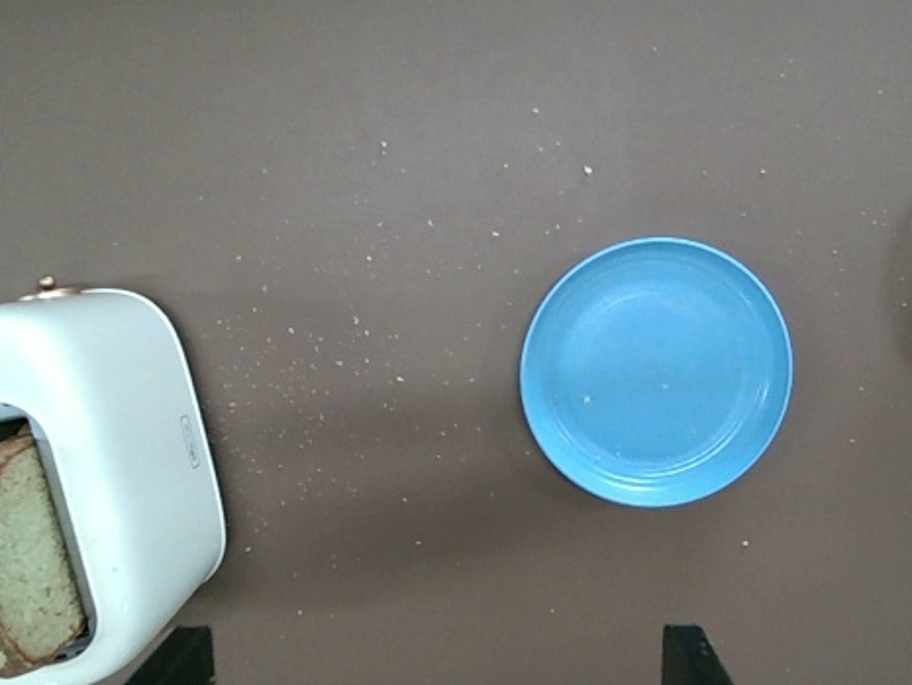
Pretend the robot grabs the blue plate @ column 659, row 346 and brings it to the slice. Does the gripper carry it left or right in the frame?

Left

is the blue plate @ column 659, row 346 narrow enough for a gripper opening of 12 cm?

No

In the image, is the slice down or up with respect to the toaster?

Down

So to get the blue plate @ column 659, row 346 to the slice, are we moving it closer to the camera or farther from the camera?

Closer

